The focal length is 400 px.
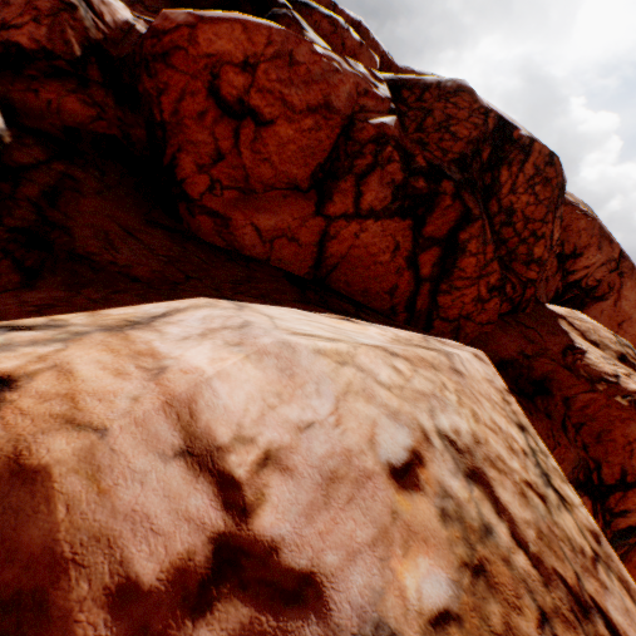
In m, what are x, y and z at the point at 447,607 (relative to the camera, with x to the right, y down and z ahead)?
(0.94, 2.12, 3.00)

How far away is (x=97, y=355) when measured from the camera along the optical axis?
3.60 meters

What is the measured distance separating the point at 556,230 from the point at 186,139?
13.2 metres

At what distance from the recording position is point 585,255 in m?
24.8

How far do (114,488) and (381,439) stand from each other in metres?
2.42

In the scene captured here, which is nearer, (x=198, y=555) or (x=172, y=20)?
(x=198, y=555)

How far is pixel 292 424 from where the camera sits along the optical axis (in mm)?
3582

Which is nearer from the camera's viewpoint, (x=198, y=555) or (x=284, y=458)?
(x=198, y=555)

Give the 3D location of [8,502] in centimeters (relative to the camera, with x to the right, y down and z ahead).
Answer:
(-170, 101, 214)

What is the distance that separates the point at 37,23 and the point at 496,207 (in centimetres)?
1438

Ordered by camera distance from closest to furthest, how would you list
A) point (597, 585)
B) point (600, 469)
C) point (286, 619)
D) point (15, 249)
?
point (286, 619) → point (597, 585) → point (15, 249) → point (600, 469)

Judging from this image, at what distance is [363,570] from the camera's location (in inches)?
115

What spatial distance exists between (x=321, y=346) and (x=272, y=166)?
294 inches

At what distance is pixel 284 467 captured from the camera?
323 centimetres

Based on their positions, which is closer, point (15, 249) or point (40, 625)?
point (40, 625)

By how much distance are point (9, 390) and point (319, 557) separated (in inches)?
102

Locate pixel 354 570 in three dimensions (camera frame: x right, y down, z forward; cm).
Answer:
(25, 179, 288)

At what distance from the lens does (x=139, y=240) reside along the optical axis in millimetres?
8101

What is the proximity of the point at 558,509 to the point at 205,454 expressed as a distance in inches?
168

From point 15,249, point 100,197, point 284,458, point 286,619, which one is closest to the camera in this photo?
point 286,619

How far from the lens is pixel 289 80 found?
33.2ft

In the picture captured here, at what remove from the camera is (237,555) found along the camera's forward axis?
2599 millimetres

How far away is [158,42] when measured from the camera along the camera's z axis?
928 cm
